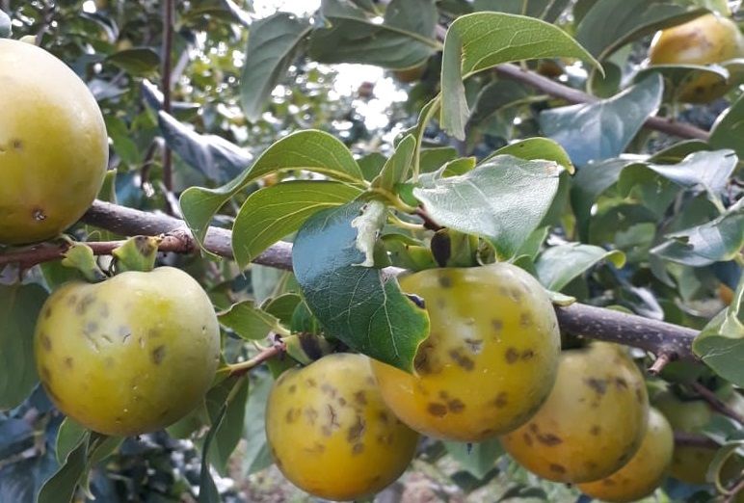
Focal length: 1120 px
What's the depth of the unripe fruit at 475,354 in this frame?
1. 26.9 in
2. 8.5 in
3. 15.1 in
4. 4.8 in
3
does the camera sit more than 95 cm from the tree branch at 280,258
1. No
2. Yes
1
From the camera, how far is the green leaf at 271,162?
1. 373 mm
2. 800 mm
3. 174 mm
1
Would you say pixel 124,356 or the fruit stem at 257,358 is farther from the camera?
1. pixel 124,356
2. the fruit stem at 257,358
2
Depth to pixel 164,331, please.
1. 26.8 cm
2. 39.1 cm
2
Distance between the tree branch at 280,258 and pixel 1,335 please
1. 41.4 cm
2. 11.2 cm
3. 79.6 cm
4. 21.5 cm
2
